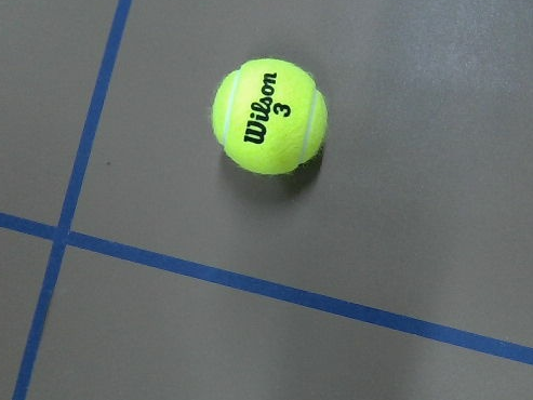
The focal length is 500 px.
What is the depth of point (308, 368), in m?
0.327
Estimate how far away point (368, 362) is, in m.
0.323
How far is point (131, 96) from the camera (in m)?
0.355
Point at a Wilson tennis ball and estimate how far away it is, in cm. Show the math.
Position in the image: (268, 106)
Endpoints: (239, 69), (300, 164)
Apparent span = sqrt((300 - 239)^2 + (164 - 69)^2) = 113 px
Actual span ≈ 6.4 cm
Depth = focal length * actual span / apparent span = 500 * 6.4 / 113 = 28.3 cm
